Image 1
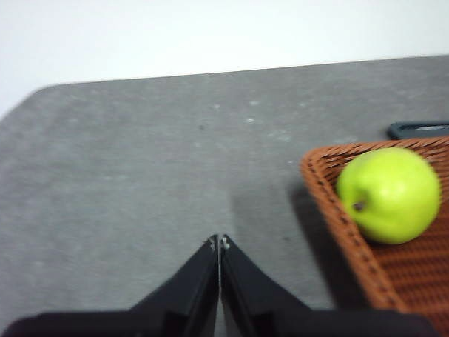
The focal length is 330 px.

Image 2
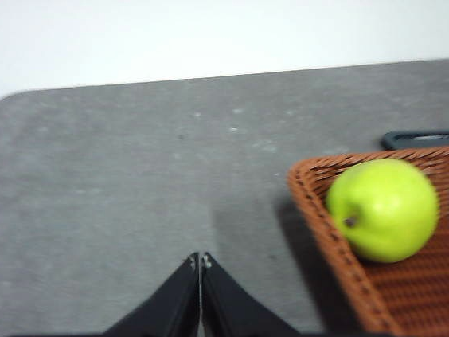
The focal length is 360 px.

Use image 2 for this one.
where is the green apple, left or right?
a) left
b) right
b
